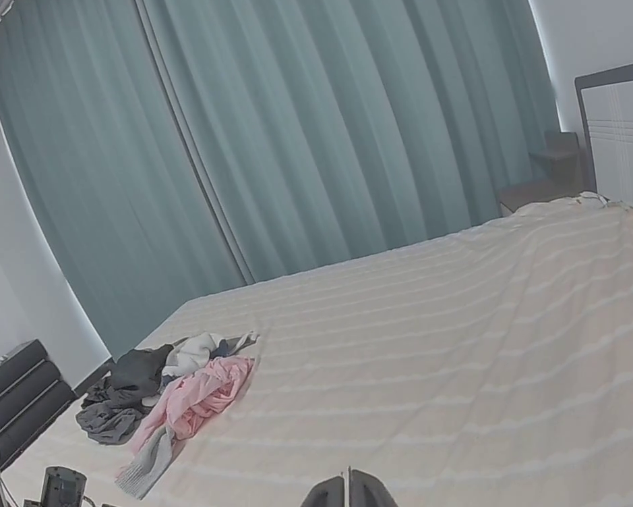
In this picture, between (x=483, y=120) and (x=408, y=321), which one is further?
(x=483, y=120)

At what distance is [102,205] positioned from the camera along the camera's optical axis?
209.4 cm

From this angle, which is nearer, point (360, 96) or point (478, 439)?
point (478, 439)

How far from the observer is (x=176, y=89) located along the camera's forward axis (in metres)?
1.704

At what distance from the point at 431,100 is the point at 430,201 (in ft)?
1.522

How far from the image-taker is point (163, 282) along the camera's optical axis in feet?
7.127

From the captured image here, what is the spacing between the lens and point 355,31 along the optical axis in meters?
1.416

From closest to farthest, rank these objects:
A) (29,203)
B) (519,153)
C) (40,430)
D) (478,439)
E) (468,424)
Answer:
(478,439) < (468,424) < (519,153) < (40,430) < (29,203)

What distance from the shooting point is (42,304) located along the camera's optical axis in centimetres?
222.2

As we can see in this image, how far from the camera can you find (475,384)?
0.524 m

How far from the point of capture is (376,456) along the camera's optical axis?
1.552ft

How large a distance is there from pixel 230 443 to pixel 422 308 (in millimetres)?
559

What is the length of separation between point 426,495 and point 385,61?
1581mm

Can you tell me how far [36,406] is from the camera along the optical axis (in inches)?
74.55

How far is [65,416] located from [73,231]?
1.673 m

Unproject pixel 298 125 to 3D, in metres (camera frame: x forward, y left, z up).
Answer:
(1.627, 0.089, 0.608)

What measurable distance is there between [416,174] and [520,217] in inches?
22.23

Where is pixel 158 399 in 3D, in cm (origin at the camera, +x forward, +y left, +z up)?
(74.2, 37.8, -33.5)

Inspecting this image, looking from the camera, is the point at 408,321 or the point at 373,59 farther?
the point at 373,59

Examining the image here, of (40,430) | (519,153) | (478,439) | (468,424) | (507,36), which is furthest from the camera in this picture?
(40,430)

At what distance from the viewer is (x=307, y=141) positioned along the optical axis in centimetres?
165.0

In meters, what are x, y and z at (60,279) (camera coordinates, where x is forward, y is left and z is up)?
(2.400, 2.020, -0.153)

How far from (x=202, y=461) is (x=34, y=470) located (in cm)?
65.0
